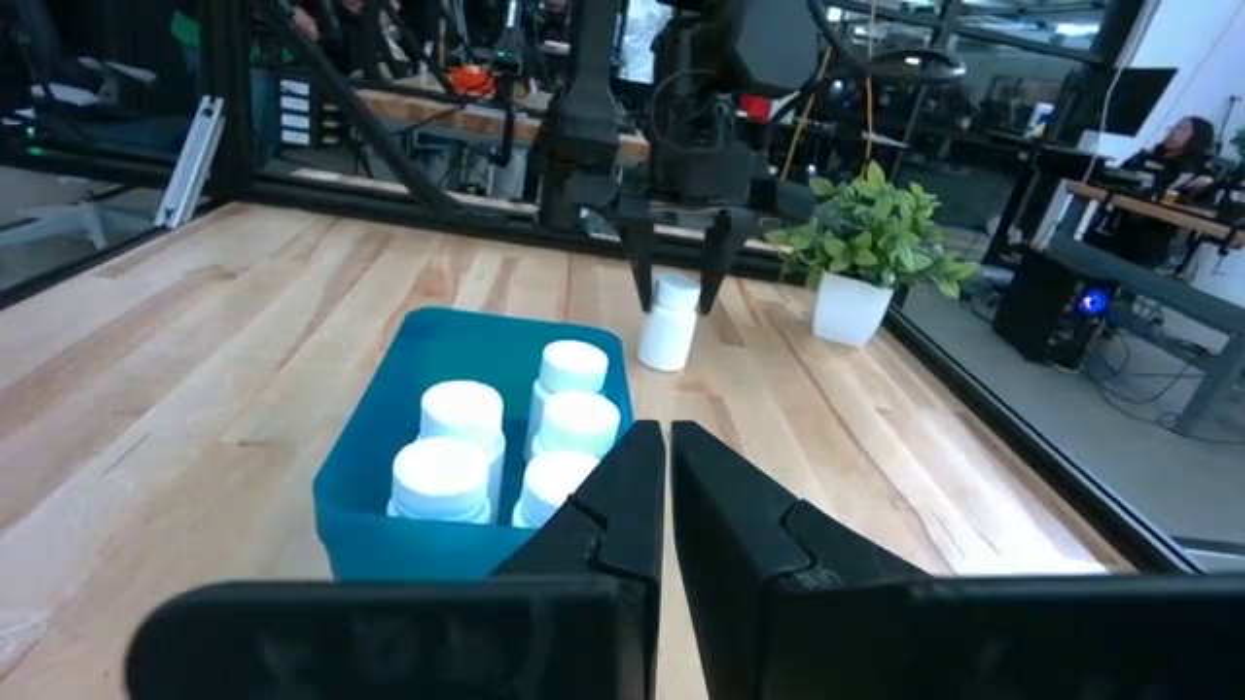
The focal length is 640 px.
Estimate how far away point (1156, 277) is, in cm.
276.7
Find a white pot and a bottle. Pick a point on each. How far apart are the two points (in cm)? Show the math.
White pot: at (853, 302), depth ≈ 58.5 cm
Bottle: at (668, 333), depth ≈ 48.9 cm
Offset in the image plane ≈ 18.2 cm
Depth offset = 58.5 - 48.9 = 9.6 cm
Straight-line distance = sqrt(offset in the image plane^2 + depth offset^2) = sqrt(18.2^2 + 9.6^2) = 20.6 cm
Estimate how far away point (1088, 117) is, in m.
3.477
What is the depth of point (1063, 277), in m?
3.027
